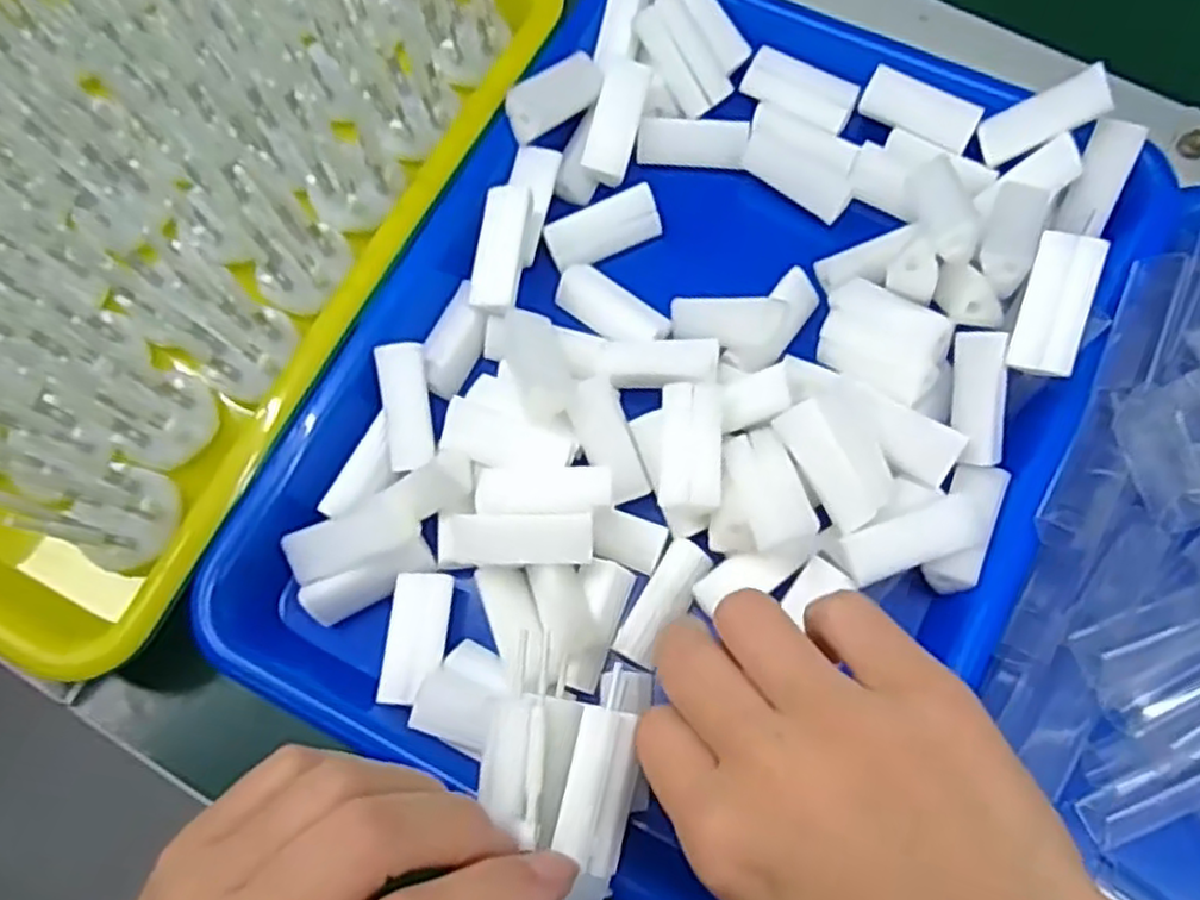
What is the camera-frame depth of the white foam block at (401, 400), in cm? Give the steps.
Edge pixels: (396, 343), (415, 470)
Physical size across the view ≈ 4.7 cm
Size in the image = √((415 − 396)² + (470 − 343)²) = 128 px
Focal length ≈ 860 px
Distance from the camera = focal length × physical size ÷ size in the image = 860 × 4.7 ÷ 128 = 31.6 cm
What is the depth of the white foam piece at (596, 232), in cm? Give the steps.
Edge pixels: (549, 253), (657, 205)
Physical size across the view ≈ 4.7 cm
Size in the image = √((657 − 549)² + (253 − 205)²) = 118 px
Distance from the camera = focal length × physical size ÷ size in the image = 860 × 4.7 ÷ 118 = 34.3 cm
